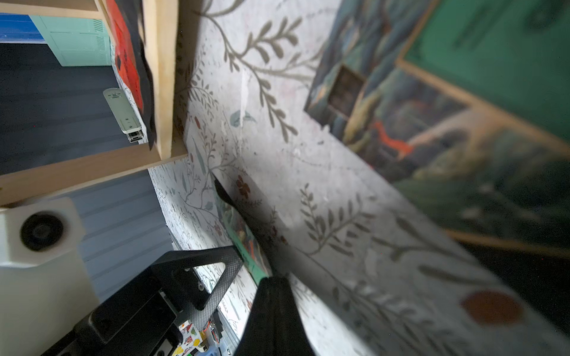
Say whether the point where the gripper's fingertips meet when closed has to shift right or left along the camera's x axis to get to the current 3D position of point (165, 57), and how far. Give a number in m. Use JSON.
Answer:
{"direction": "left", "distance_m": 0.052}

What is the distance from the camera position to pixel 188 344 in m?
0.665

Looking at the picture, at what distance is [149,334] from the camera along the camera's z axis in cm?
14.9

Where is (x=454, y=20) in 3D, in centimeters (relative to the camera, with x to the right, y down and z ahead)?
(2.8, -2.2, 3.1)

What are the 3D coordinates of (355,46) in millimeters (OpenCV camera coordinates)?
(18, -27, 45)

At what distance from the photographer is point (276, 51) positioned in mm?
67

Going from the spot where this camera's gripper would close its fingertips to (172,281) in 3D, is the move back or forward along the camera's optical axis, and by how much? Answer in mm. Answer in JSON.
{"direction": "forward", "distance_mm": 68}

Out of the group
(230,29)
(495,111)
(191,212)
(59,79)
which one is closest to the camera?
(495,111)

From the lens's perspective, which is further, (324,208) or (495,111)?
(324,208)

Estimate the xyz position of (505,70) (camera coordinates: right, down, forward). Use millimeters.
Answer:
(33, -14, 28)

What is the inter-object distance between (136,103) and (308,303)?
17.9 cm

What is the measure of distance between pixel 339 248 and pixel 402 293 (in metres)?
0.021

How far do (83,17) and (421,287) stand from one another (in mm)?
320

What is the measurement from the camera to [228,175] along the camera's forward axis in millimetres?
130

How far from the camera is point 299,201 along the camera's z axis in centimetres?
8.1

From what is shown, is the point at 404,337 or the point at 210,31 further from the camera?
the point at 210,31

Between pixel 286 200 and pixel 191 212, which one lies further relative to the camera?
pixel 191 212

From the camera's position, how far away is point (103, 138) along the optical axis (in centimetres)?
52.7

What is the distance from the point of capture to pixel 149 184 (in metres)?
0.604

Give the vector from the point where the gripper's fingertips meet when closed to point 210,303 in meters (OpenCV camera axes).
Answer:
(-0.054, 0.048, 0.069)

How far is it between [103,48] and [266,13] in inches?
20.53

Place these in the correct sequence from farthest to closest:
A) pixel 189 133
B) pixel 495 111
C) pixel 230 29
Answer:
pixel 189 133
pixel 230 29
pixel 495 111

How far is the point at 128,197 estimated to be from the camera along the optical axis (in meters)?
0.579

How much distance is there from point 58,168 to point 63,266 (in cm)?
6.4

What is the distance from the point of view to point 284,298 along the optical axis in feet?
0.260

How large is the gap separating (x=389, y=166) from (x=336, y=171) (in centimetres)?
1.8

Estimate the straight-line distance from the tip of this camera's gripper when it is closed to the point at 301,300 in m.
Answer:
0.019
